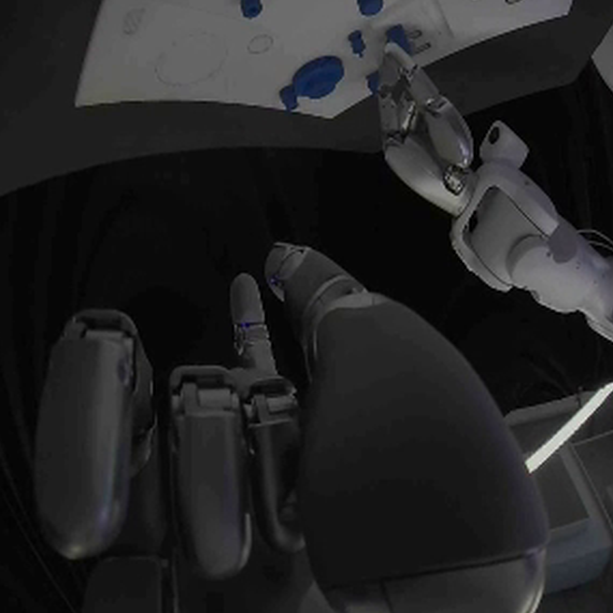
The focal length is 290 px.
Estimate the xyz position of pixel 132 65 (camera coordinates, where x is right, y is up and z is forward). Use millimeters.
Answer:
(-136, 152, 175)

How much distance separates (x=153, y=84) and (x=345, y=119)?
0.36 metres

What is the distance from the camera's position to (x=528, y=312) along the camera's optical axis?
88.0 cm

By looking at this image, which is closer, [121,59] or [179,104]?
[121,59]

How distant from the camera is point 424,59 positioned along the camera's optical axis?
1.039ft

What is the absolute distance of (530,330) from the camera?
900 mm

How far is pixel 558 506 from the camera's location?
1.50 metres

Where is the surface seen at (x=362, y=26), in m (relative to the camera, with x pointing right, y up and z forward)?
(0.052, 0.226, 0.238)

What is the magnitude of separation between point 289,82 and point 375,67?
0.12 m

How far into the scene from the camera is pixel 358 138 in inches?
24.67

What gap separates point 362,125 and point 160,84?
44.3 cm

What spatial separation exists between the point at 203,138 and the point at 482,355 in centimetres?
104.8

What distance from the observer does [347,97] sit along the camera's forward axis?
39.8 centimetres

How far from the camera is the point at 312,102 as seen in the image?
0.38 metres

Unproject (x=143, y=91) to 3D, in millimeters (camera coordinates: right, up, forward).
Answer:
(-146, 155, 210)

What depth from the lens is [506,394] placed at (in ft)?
3.33

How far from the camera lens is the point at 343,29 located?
23.6cm

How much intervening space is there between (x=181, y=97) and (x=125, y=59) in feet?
0.29

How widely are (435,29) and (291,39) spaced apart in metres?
0.16
